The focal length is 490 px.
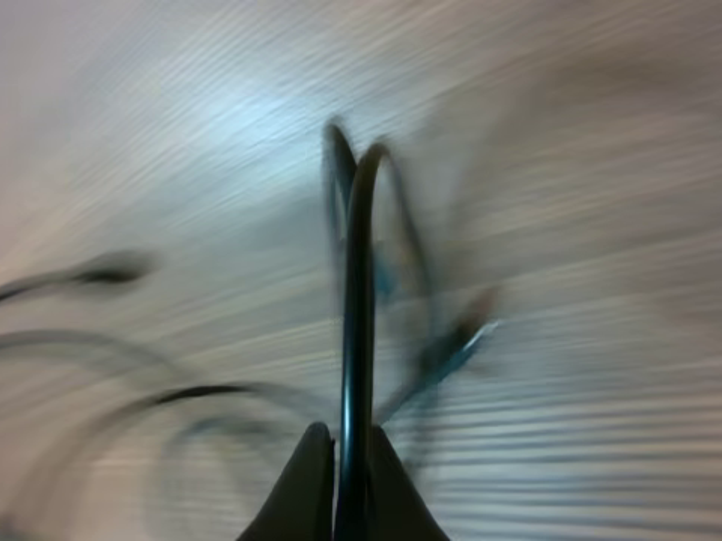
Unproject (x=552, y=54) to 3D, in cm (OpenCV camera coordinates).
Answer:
(5.0, -5.6, 12.7)

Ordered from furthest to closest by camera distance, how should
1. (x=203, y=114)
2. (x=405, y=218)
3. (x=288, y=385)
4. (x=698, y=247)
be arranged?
(x=288, y=385)
(x=203, y=114)
(x=405, y=218)
(x=698, y=247)

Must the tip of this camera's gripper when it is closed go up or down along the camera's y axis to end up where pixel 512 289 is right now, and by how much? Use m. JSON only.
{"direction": "up", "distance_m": 0.029}

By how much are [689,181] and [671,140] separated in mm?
11

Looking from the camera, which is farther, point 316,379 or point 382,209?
point 316,379

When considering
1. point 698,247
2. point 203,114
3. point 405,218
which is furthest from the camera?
point 203,114

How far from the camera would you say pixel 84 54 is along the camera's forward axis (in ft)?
0.665

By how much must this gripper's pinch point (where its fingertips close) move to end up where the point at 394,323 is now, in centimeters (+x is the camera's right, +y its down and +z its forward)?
(1.5, -1.5, 8.3)

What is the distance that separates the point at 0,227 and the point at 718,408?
34.9cm

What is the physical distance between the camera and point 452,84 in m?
0.141

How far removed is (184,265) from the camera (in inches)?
8.58

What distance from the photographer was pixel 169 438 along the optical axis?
271mm

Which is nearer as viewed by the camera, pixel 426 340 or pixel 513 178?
pixel 513 178

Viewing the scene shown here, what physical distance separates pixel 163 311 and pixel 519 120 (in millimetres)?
183

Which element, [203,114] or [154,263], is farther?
[154,263]

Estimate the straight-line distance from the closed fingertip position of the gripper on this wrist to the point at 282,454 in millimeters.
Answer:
150

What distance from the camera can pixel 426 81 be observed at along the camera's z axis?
0.473 ft

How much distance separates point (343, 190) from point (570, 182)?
7.2cm

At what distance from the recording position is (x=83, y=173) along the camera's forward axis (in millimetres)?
229

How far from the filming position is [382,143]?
156mm

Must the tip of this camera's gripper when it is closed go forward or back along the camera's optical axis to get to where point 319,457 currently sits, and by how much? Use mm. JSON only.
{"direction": "back", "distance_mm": 19}

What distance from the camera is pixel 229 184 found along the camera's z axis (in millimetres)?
190

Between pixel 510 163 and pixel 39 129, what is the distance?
224 mm

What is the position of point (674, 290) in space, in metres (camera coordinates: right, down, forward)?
(0.085, 0.006, 0.133)

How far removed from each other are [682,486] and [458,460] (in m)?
0.071

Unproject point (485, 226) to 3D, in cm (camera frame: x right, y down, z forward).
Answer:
(3.8, -1.4, 15.1)

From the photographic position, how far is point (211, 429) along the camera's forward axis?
249 mm
